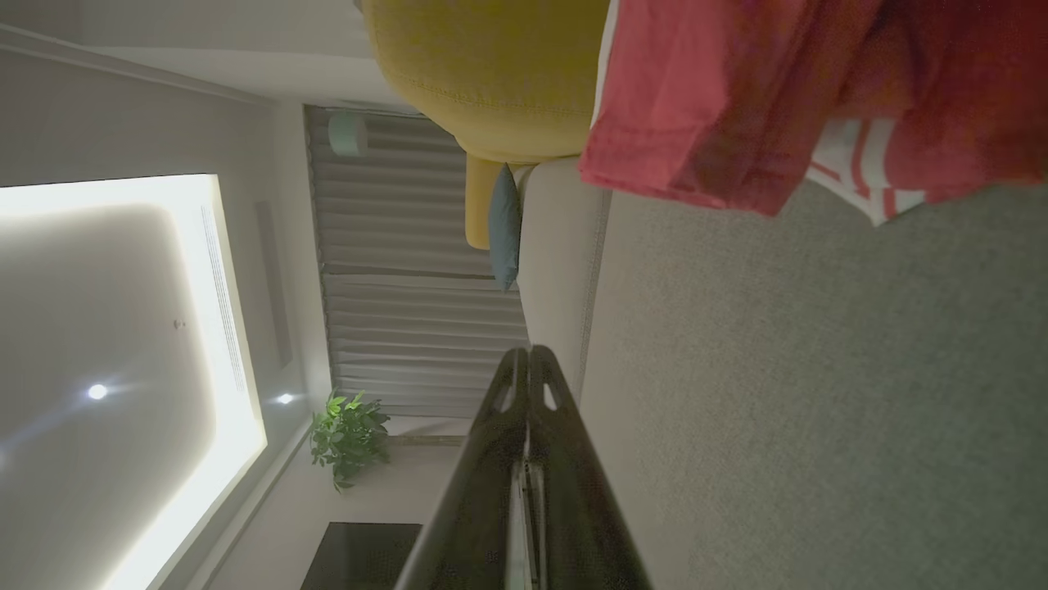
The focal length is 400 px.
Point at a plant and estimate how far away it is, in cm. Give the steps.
Position in the image: (348, 437)
Opposite edges: (313, 460), (381, 411)
Apparent size = √((381 - 313)² + (460 - 411)²) = 84 px
Actual size ≈ 70.7 cm
Depth = focal length · actual size / apparent size = 400 · 70.7 / 84 = 336.7 cm
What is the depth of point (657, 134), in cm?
12.5
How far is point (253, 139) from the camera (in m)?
3.154
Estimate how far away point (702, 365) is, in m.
0.213
